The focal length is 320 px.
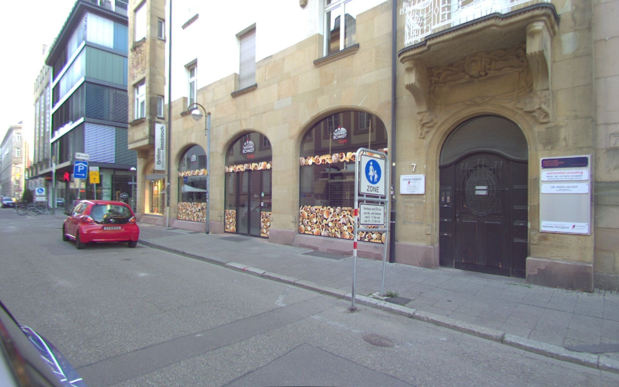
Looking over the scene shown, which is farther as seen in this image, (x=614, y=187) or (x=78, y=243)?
(x=78, y=243)

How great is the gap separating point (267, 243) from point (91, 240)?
5097mm

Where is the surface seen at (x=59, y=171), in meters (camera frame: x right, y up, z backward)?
(-23.16, 1.94, -30.36)

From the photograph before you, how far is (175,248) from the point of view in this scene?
9617 mm

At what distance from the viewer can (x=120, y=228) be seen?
391 inches

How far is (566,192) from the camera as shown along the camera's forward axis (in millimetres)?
5095

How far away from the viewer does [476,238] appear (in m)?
6.26

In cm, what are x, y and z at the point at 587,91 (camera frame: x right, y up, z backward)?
(437, 151, -497)

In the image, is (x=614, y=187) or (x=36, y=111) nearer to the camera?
(x=614, y=187)

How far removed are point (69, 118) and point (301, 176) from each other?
32.4m

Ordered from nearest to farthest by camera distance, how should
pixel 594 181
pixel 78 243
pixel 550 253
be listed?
pixel 594 181, pixel 550 253, pixel 78 243

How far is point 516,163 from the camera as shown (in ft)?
19.1

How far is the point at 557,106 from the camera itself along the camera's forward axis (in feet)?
17.1

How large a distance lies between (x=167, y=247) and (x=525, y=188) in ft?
30.4

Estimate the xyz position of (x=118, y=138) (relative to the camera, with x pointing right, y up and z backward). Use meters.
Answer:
(-16.39, 4.63, -28.31)

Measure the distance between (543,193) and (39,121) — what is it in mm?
60247

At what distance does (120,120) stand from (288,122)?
2491 centimetres

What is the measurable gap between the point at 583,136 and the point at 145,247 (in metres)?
11.3

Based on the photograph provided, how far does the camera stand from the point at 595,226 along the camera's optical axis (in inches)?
191

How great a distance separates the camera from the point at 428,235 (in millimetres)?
6614

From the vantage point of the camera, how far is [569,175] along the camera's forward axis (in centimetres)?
507

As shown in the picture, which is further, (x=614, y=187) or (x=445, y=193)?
(x=445, y=193)

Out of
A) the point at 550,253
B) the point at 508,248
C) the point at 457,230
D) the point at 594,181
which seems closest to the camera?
the point at 594,181
